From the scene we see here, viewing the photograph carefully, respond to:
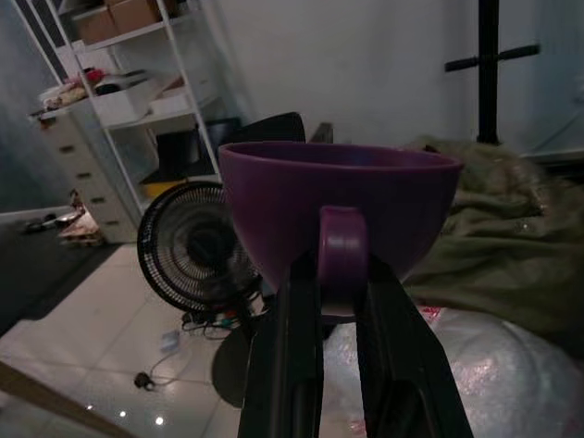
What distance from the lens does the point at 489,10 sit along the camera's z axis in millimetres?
1071

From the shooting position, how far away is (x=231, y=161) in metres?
0.123

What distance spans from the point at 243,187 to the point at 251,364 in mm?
62

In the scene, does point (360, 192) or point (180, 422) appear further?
point (180, 422)

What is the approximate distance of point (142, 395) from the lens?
113.5 cm

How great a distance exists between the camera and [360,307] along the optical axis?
91mm

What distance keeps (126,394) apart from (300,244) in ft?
4.192

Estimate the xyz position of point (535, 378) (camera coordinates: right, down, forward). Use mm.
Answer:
(397, 259, 610)

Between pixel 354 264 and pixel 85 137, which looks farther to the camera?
pixel 85 137

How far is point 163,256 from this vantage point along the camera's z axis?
3.007ft

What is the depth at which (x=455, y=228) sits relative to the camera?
754 mm

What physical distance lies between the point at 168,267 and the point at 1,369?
0.394 metres

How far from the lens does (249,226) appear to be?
129 millimetres

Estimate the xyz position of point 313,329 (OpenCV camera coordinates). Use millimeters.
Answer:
(4, 21, 74)

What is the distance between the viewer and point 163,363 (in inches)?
47.90

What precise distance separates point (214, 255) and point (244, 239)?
2.549ft

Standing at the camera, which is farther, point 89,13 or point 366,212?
point 89,13

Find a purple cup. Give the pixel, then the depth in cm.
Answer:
(340, 214), 9.6 cm
